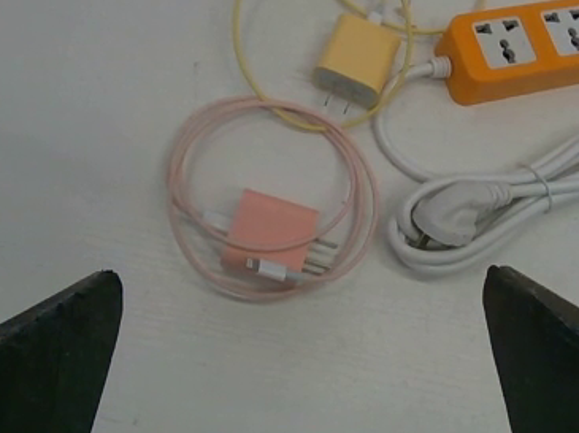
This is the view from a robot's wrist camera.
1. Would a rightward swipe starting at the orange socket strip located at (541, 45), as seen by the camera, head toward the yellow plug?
no
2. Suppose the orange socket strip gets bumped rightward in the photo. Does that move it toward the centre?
no
